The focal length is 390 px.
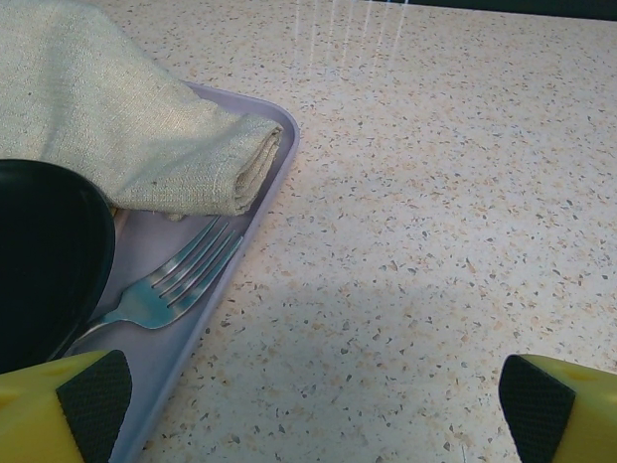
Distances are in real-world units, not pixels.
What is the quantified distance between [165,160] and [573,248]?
220mm

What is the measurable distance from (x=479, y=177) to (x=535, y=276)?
72mm

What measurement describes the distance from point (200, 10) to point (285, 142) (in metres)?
0.200

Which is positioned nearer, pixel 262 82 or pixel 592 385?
pixel 592 385

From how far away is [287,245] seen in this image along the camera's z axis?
198mm

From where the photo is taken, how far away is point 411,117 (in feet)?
0.893

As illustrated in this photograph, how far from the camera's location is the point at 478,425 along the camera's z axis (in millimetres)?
151

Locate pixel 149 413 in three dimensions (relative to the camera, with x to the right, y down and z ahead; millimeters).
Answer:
(-59, 68, 143)

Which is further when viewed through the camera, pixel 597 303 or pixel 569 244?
pixel 569 244

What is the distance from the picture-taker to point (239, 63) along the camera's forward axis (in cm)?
30.1

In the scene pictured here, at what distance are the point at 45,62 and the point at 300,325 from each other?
0.192 meters

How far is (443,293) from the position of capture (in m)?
0.187

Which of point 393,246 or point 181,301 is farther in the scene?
point 393,246

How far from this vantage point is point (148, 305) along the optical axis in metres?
0.163

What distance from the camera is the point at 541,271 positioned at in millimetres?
199

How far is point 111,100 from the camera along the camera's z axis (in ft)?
0.646

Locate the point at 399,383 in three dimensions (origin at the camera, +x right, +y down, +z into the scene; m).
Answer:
(0.038, 0.063, 0.160)

